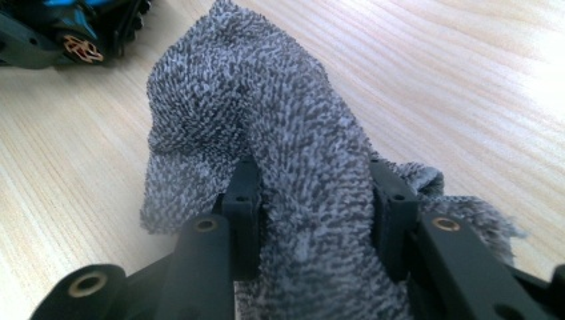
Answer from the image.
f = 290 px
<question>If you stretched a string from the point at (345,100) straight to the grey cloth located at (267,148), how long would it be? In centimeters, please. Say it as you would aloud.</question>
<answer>Seven centimetres</answer>
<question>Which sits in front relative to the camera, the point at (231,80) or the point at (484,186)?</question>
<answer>The point at (231,80)</answer>
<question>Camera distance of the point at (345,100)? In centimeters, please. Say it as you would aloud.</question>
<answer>Thirteen centimetres</answer>
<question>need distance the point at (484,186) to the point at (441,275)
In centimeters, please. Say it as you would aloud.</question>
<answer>Eight centimetres</answer>
